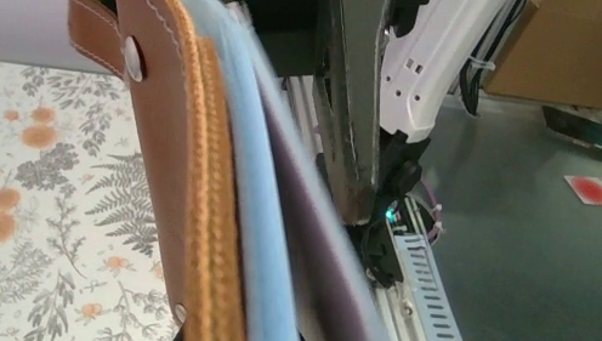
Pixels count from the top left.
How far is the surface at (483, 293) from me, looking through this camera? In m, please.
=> Approximately 0.613 m
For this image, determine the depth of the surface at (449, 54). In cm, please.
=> Approximately 47.1 cm
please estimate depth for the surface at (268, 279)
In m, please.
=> Approximately 0.065 m
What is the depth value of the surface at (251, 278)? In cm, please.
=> Approximately 6.5 cm
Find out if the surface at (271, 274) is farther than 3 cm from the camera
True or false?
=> True
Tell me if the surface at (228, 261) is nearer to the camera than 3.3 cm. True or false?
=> False
